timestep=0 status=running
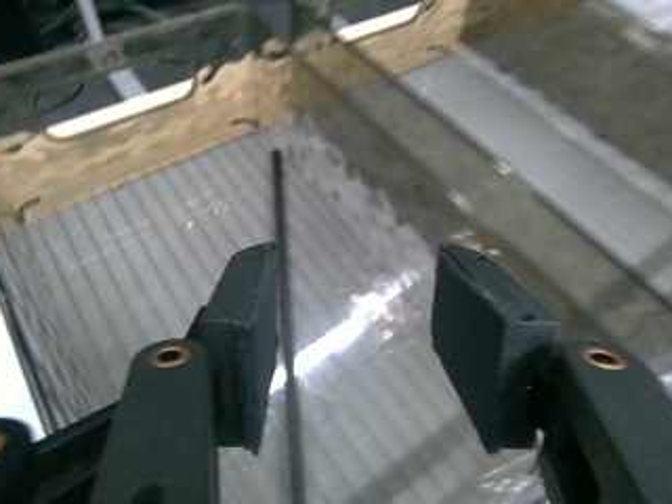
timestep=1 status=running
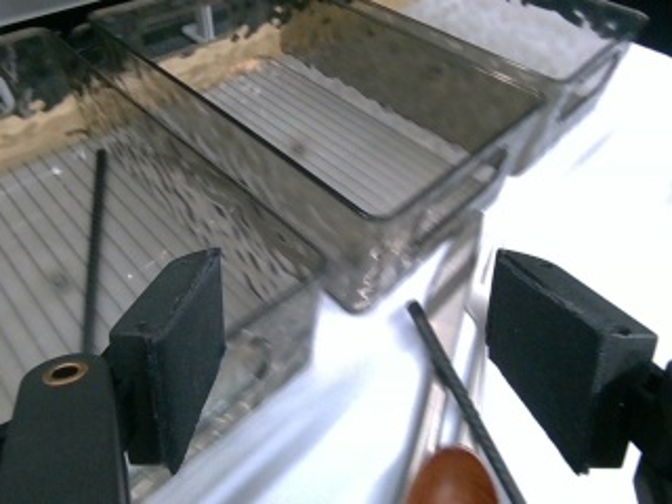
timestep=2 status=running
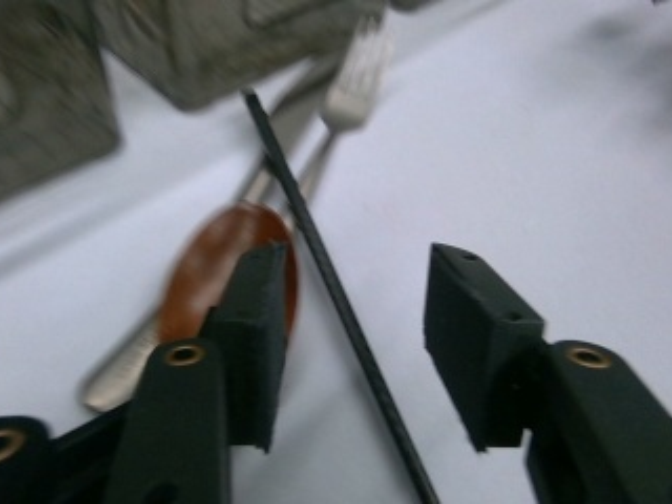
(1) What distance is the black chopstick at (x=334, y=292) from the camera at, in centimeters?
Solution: Its depth is about 16.0cm.
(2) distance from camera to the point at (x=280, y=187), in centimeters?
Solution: Looks like 19.1cm.
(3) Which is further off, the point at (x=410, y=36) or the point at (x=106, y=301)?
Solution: The point at (x=410, y=36) is farther.
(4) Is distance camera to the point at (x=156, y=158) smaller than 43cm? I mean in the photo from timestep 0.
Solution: yep
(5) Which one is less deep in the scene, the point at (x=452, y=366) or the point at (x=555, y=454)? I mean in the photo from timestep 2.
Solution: That's the point at (x=555, y=454).
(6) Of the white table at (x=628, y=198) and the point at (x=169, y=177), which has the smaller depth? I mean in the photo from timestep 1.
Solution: It's the point at (x=169, y=177).
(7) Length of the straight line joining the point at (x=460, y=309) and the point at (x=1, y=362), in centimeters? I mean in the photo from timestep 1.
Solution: That's roughly 23.9cm.
